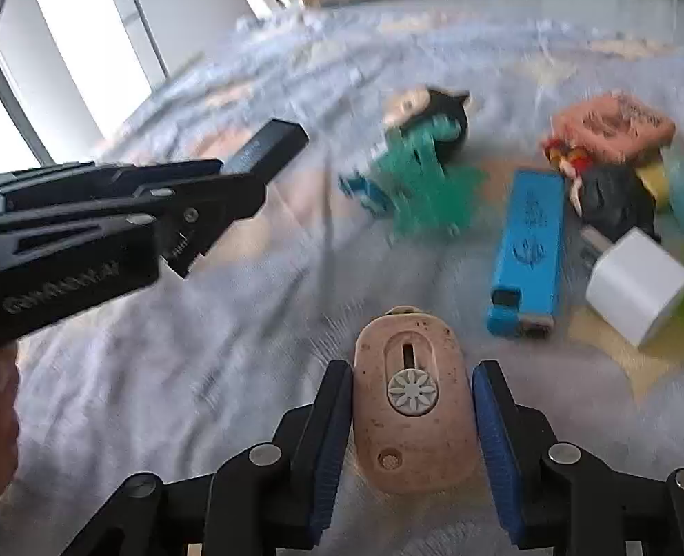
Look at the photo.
Work out how far the spot at (624, 517) is from the camera's viewpoint. Answer: Looks like 2.2 inches.
Does the pink oval case near (413, 403) appear closer to the camera than the spot at (269, 282) in this picture? Answer: Yes
How far into the scene is the spot at (631, 170), counting from the camera? Answer: 5.3 inches, roughly.
